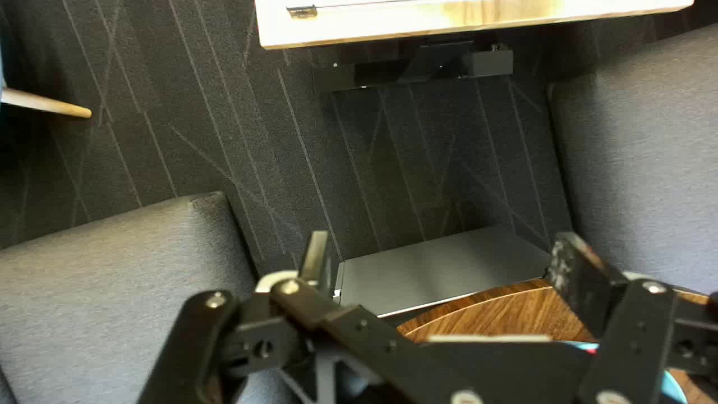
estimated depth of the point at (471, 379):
80 mm
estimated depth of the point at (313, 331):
95 mm
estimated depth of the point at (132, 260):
1063 mm
